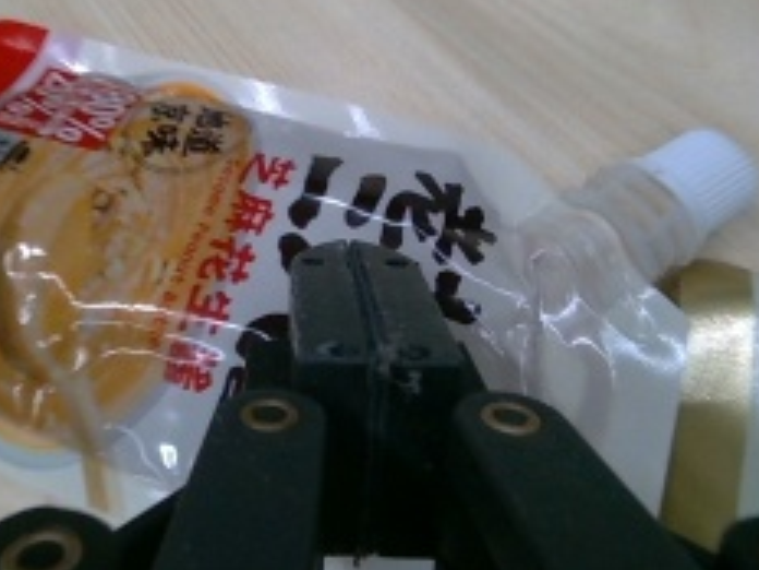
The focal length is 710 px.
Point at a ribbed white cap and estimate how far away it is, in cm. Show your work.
Pixel: (698, 165)
Edge pixels: (675, 140), (739, 211)
Apparent size = √((739 − 675)² + (211 − 140)²) = 96 px
Real size ≈ 1.6 cm
Distance from the camera = focal length × real size ÷ apparent size = 710 × 1.6 ÷ 96 = 11.8 cm
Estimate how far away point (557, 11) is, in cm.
15.7
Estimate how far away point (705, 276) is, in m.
0.12
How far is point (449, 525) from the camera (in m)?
0.07
